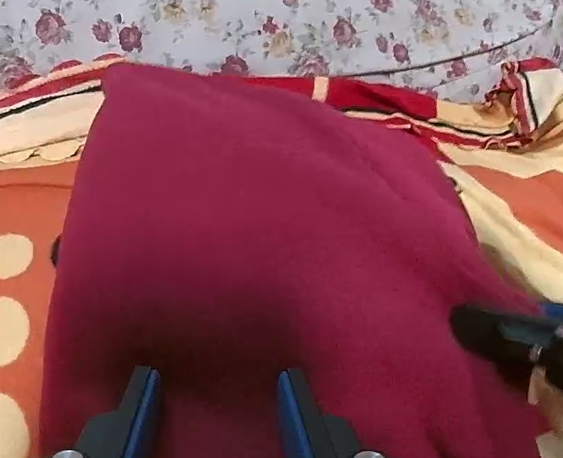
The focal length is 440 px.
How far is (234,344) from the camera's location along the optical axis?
0.138m

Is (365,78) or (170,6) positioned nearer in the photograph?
(170,6)

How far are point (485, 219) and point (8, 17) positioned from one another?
16.03 inches

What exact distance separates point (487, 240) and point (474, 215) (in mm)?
28

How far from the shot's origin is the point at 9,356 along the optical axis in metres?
0.152

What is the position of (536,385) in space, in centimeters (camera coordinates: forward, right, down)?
(19.3, 14.0, 7.8)

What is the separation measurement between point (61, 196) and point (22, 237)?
1.72 inches

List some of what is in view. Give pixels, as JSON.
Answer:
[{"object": "maroon garment", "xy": [257, 219]}]

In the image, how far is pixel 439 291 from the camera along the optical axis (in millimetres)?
177

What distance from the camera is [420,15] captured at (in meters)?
0.407

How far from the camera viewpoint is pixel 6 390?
0.459ft

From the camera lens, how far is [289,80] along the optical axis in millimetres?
365

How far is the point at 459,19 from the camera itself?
1.401 feet

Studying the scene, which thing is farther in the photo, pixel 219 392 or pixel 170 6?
pixel 170 6

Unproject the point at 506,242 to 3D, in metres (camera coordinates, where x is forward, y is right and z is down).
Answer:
(0.293, 0.168, 0.007)

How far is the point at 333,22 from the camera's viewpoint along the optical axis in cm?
37.3

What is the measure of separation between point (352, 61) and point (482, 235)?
20.3 cm

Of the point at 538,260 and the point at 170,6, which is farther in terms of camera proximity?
the point at 170,6
